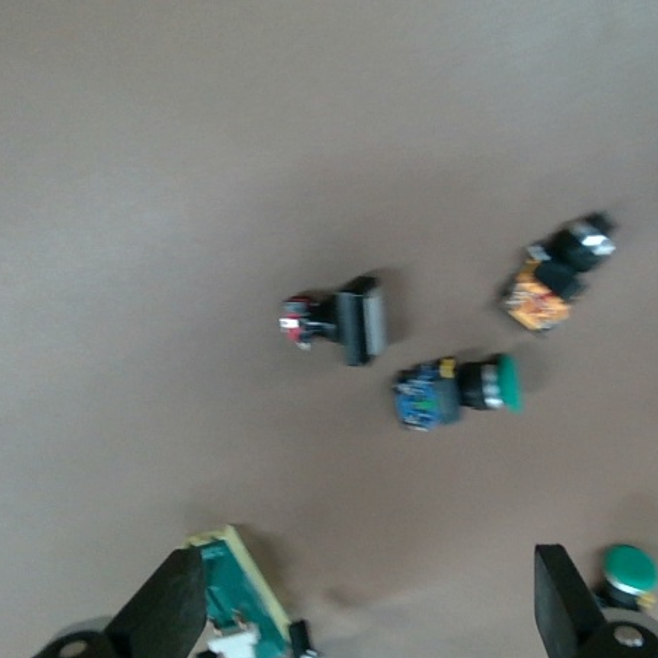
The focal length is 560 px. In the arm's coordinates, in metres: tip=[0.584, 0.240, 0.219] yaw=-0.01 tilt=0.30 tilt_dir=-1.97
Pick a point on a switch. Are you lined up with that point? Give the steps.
Switch: pixel (240, 596)
Where the gripper would land: (425, 314)
Gap right in the image ≈ -0.144 m
Gap up in the image ≈ -0.226 m
Image right, in the arm's axes = (cos(yaw), sin(yaw)) = (cos(-0.01), sin(-0.01)) = (1.000, -0.010)
Image up, in the arm's axes = (-sin(yaw), cos(yaw)) = (0.010, 1.000)
Move = gap right × image right + gap up × image up = -0.144 × (1.000, -0.010) + (-0.226) × (0.010, 1.000) = (-0.146, -0.225) m
New position = tip + move = (0.584, 0.240) + (-0.146, -0.225) = (0.438, 0.015) m
Distance to move = √((-0.146)² + (-0.225)²) = 0.268 m
Lined up (within 0.02 m)? 0.268 ≥ 0.02, so no
